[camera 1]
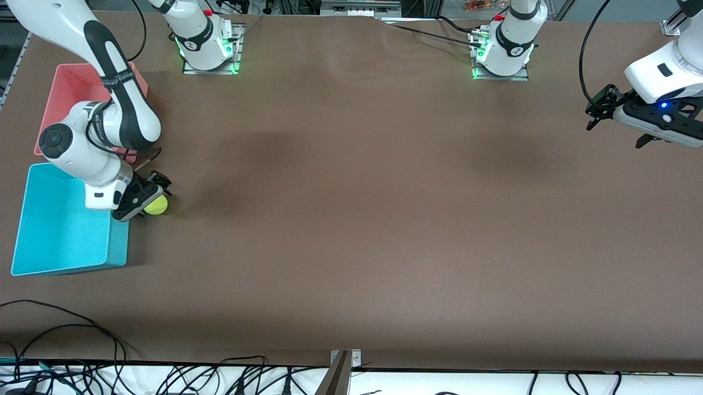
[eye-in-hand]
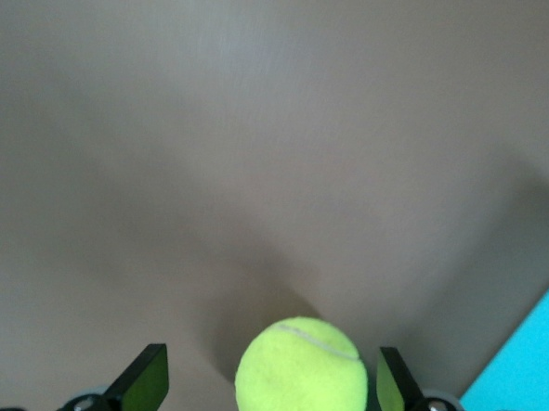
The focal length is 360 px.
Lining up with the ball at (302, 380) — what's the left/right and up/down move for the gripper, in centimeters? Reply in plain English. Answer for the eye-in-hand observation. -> Shift it 1.2 cm to the right and 0.6 cm down.
